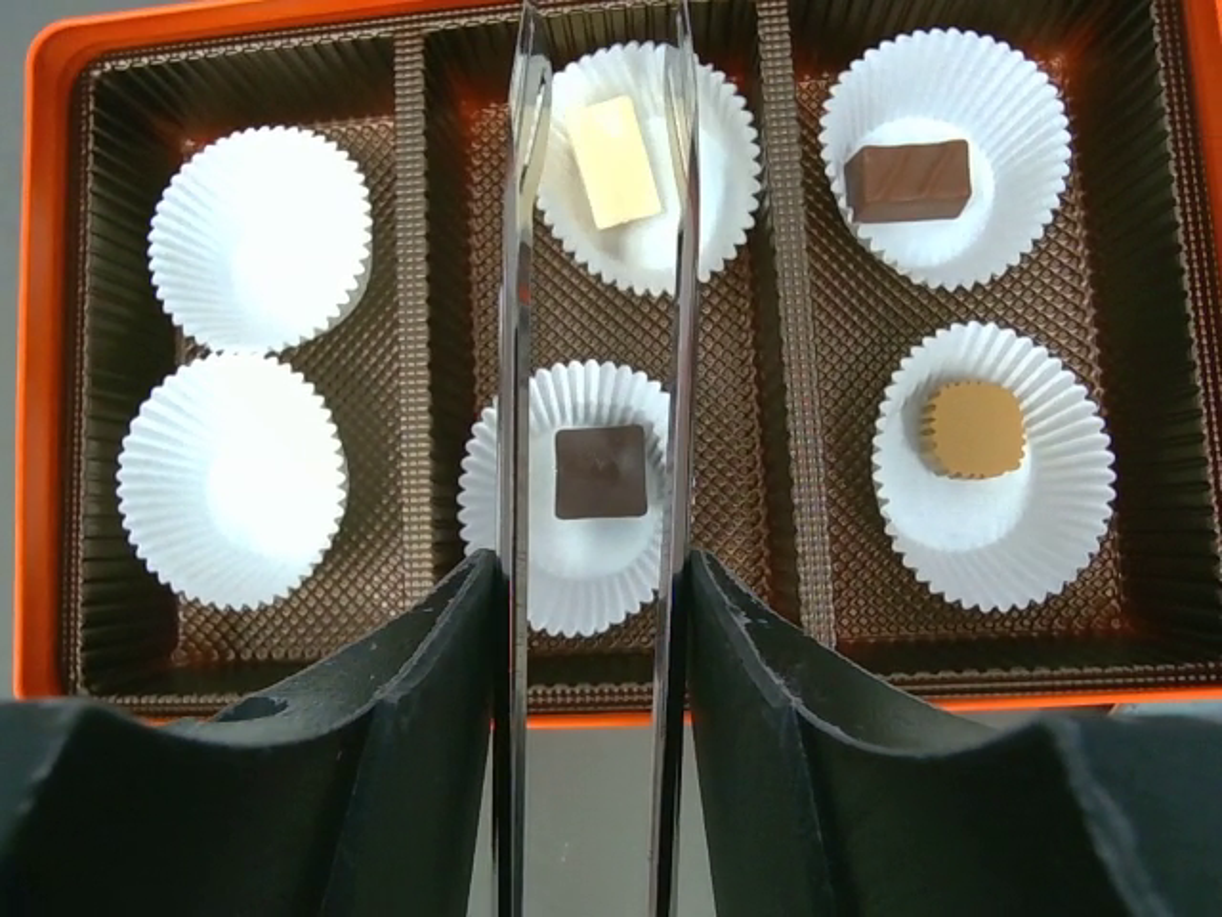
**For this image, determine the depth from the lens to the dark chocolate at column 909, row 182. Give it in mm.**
223 millimeters

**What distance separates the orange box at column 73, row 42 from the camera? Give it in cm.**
21.4 centimeters

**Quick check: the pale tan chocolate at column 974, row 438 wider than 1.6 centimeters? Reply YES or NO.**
YES

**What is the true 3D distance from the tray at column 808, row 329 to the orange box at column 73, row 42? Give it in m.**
0.225 meters

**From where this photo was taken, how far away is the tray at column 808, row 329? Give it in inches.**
7.7 inches

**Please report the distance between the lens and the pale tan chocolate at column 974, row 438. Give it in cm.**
21.2 centimeters

